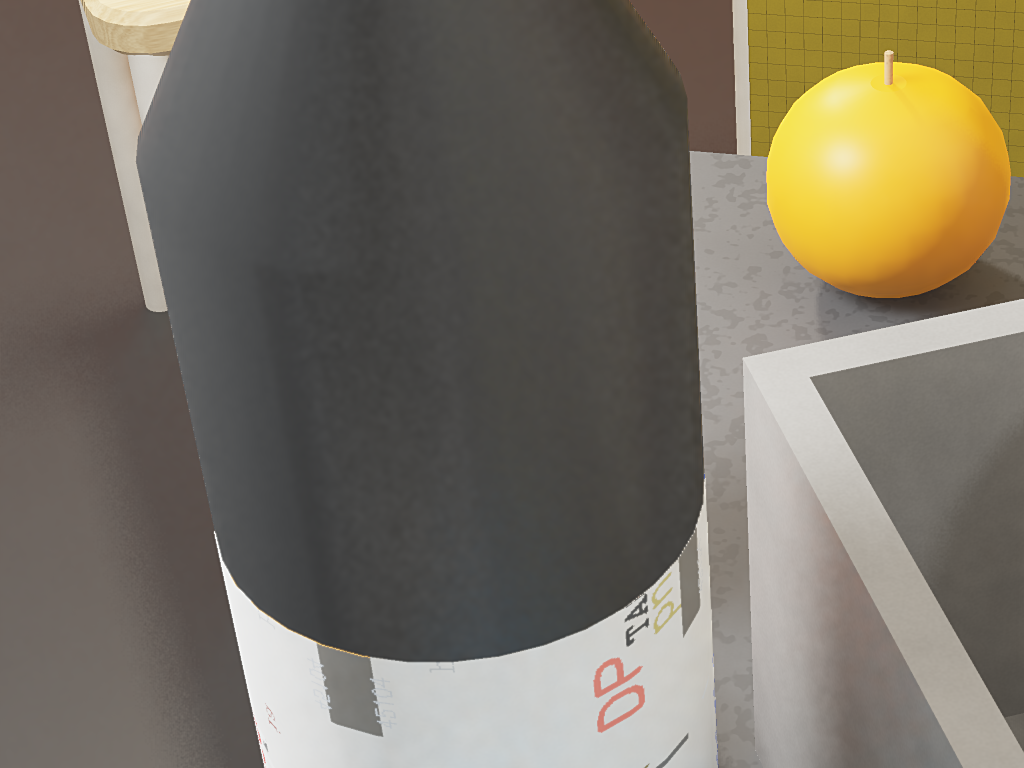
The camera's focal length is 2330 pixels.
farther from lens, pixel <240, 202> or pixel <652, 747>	pixel <652, 747>
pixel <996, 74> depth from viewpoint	1063 mm
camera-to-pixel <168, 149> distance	355 mm
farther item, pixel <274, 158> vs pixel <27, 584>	pixel <27, 584>
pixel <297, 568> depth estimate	381 mm
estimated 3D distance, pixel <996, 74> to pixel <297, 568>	748 mm
